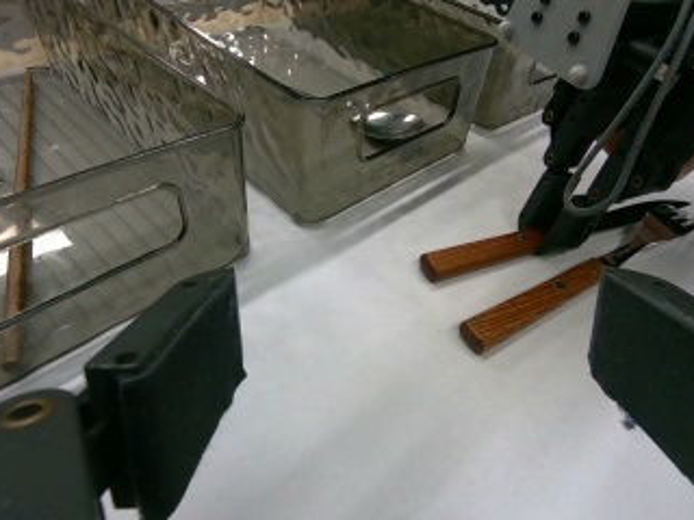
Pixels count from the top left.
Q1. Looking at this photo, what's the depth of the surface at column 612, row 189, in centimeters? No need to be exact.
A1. Maybe 22 cm.

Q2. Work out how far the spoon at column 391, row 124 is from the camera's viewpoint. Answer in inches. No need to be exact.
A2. 13 in, roughly.

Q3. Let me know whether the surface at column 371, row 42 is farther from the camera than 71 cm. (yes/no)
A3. no

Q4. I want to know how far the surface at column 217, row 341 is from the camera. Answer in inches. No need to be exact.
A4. About 4 in.

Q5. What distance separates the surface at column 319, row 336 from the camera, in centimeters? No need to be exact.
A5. Maybe 21 cm.

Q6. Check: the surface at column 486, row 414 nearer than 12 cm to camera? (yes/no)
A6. no

